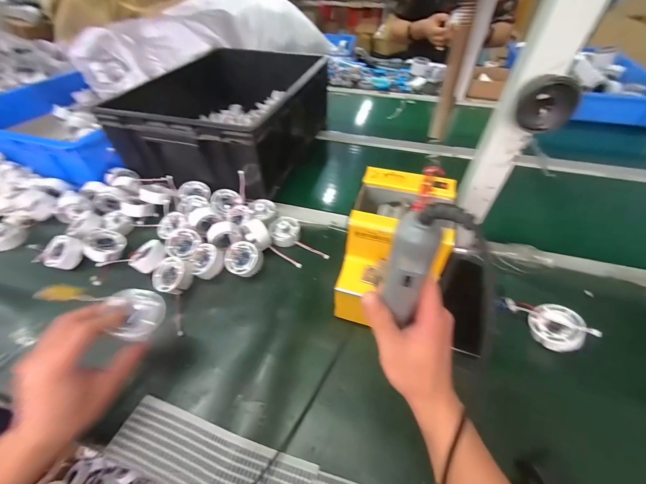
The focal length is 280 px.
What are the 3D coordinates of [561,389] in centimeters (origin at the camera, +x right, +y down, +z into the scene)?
(42.3, 26.2, 49.7)

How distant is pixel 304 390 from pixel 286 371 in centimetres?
3.3

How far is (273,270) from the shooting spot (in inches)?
18.58

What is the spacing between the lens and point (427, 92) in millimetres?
1006

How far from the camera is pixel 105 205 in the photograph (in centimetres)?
56.0

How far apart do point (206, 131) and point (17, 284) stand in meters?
0.481

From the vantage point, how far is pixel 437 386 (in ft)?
0.812

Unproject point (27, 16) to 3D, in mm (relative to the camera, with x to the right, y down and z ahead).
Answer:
(-1323, -1007, 1252)

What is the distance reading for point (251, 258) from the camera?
17.67 inches

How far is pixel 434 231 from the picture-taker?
0.602 feet

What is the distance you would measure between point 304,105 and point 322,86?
130 millimetres

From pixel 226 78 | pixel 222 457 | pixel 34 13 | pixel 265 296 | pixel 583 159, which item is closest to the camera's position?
pixel 222 457

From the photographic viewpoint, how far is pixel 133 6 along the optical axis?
120.2 centimetres

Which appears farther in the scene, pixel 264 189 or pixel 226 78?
pixel 226 78

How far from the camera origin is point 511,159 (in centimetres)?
35.9

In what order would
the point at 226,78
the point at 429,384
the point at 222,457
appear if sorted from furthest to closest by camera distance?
the point at 226,78
the point at 222,457
the point at 429,384

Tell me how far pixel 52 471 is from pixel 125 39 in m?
1.137

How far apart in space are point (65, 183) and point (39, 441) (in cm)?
57.4

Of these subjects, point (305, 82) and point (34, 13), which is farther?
point (34, 13)

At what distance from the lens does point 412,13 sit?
1.291 m

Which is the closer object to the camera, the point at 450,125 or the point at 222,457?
the point at 222,457

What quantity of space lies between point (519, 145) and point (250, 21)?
92.2 centimetres

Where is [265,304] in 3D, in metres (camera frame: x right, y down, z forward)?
(-0.089, 0.097, 0.431)
